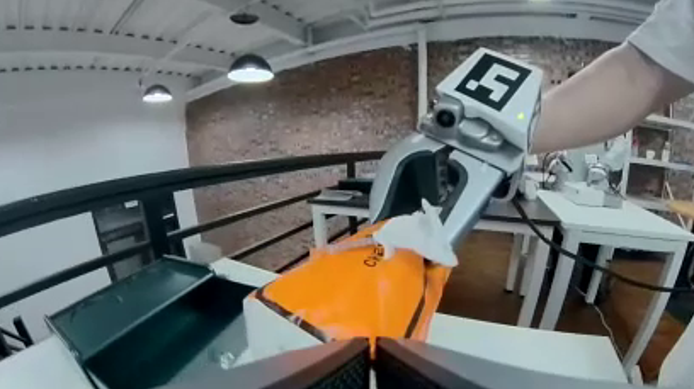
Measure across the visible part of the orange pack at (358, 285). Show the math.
Physical size ≈ 7.5 cm
Endpoints: (312, 257), (428, 328)
Size in pixels = √((428 − 312)² + (328 − 257)²) = 136 px
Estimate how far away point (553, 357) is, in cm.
28.0
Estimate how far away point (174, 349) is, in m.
0.271
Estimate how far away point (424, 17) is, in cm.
264.4
